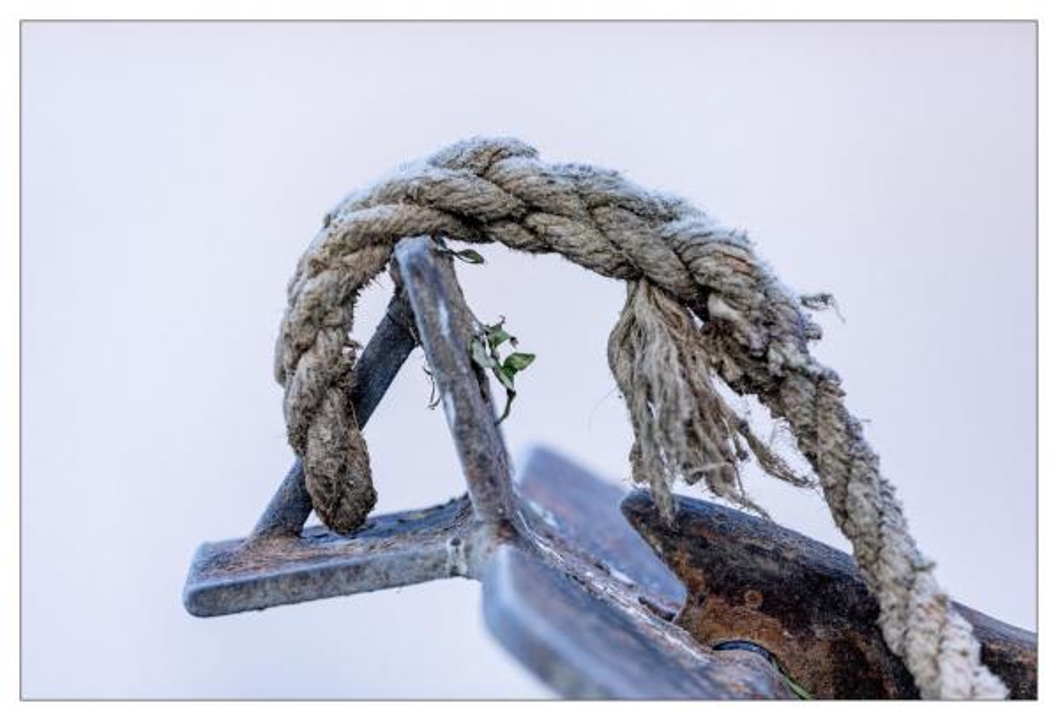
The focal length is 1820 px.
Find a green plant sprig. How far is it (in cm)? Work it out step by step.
Pixel: (495, 361)
Opposite edges: (488, 326), (509, 414)
Span in pixels = √((509 − 488)² + (414 − 326)²) = 90 px
True span ≈ 3.3 cm
Depth = focal length × true span ÷ span in pixels = 1820 × 3.3 ÷ 90 = 66.7 cm
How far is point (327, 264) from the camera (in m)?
0.673
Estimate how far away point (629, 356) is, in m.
0.664
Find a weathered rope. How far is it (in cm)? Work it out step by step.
Pixel: (647, 357)
Opposite edges: (334, 209), (1002, 686)
Span in pixels = √((1002 − 334)² + (686 − 209)²) = 821 px
True span ≈ 29.7 cm
Depth = focal length × true span ÷ span in pixels = 1820 × 29.7 ÷ 821 = 65.8 cm
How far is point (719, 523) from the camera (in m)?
0.697
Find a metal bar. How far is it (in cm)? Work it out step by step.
Pixel: (329, 561)
Opposite edges: (184, 589), (470, 532)
Span in pixels = √((470 − 184)² + (589 − 532)²) = 292 px
True span ≈ 10.6 cm
Depth = focal length × true span ÷ span in pixels = 1820 × 10.6 ÷ 292 = 66.1 cm
